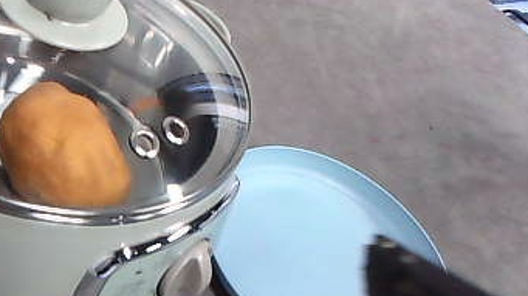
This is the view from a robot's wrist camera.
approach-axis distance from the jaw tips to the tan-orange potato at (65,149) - 24.1 centimeters
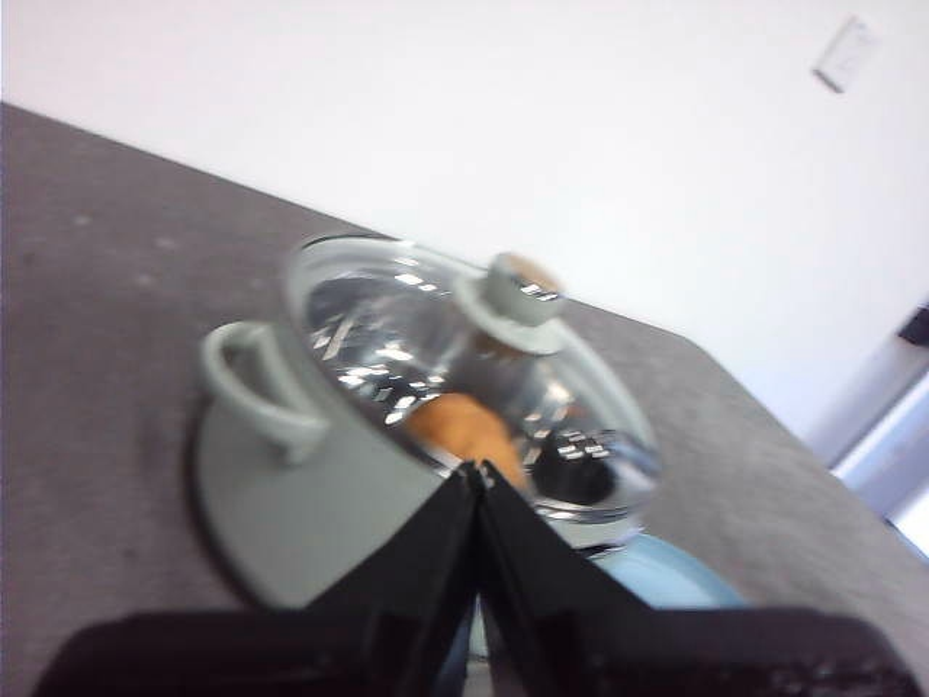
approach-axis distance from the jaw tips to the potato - 21.1 centimeters
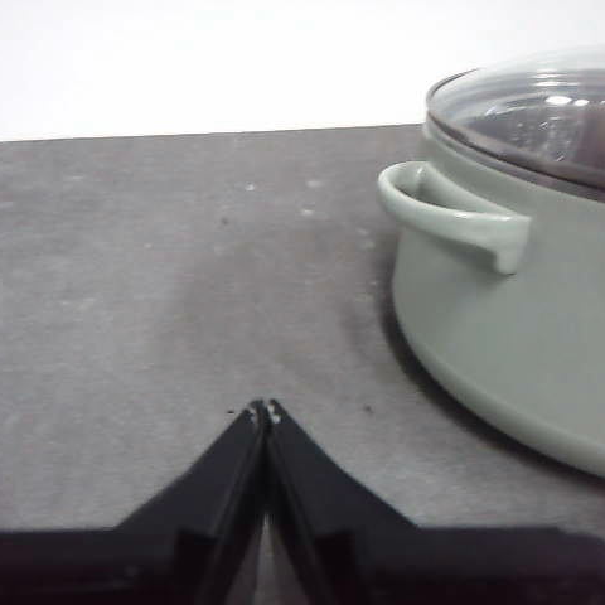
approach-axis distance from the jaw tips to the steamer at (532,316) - 9.5 centimeters
